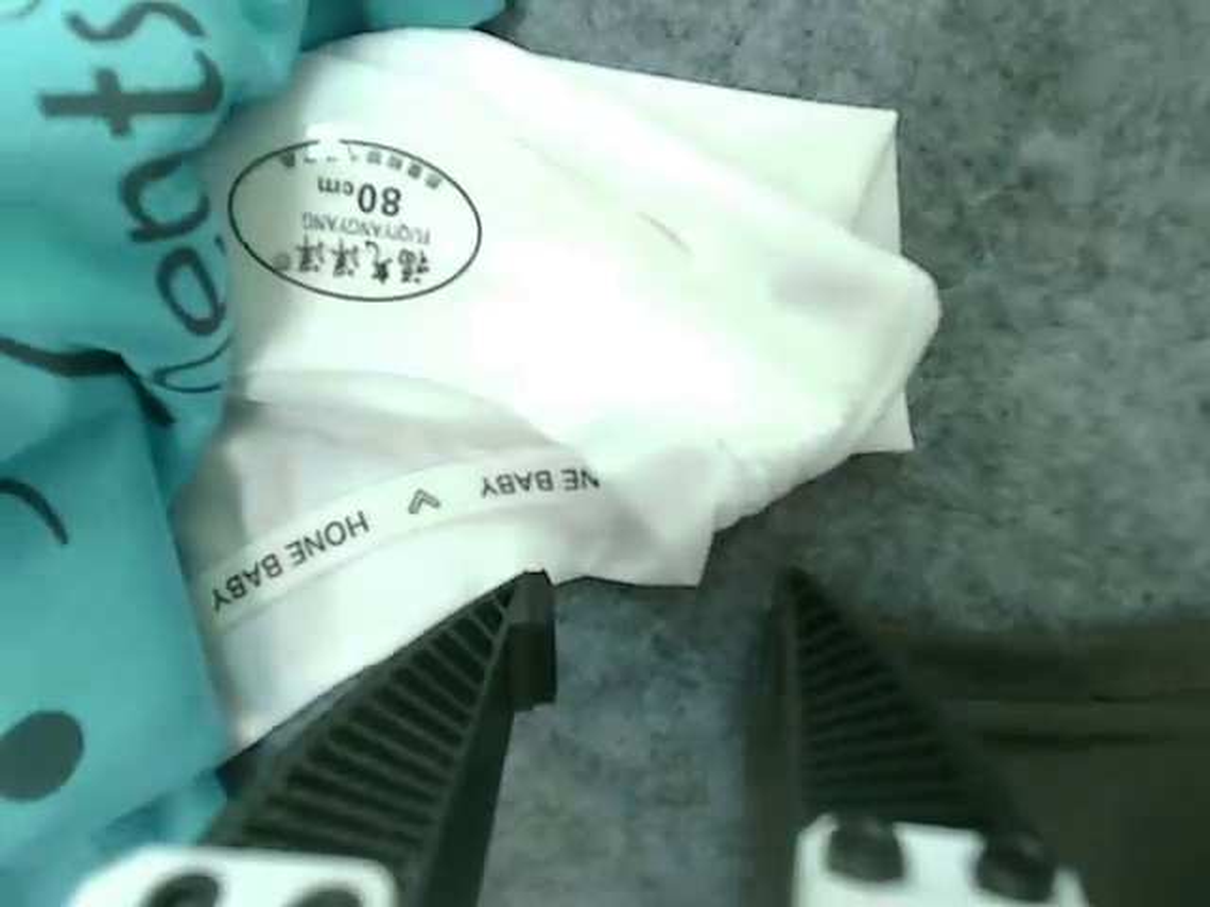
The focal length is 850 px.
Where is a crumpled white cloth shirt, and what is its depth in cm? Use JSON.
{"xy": [570, 322], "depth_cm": 12.0}
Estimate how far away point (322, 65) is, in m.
0.116
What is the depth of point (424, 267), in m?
0.119
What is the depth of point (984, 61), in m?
0.142
